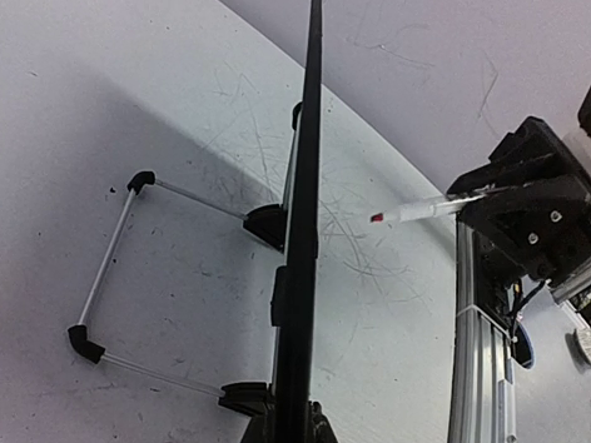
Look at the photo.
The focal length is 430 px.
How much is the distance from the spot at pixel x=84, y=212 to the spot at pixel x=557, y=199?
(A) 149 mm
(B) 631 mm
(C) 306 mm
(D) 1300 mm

C

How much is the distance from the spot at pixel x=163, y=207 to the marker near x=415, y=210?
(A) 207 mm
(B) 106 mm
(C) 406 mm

A

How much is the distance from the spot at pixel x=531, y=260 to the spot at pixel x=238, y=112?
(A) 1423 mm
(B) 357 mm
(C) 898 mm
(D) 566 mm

B

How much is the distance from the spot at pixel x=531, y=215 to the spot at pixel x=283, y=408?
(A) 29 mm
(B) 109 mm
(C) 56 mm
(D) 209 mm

D

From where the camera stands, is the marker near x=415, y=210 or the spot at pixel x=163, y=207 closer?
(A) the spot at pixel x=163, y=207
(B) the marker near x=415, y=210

B

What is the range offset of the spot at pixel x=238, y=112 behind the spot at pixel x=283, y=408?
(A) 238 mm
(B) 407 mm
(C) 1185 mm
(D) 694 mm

B

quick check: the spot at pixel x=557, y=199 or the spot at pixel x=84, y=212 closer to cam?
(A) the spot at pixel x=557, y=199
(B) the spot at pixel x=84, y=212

A

